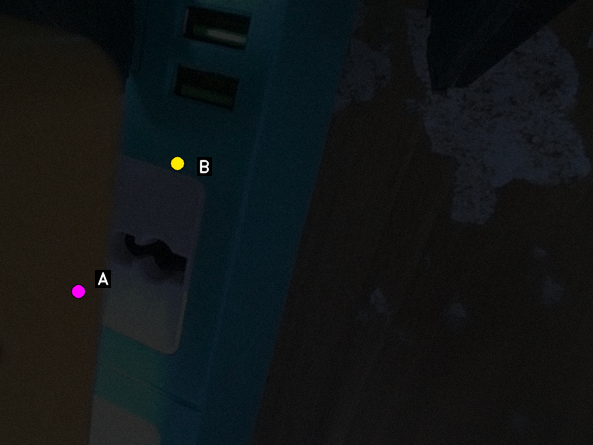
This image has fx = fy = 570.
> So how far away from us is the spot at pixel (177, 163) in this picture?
Its depth is about 3.9 inches.
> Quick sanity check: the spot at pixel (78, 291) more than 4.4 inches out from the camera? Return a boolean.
False
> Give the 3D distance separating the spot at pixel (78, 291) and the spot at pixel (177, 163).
I'd say 1.8 inches.
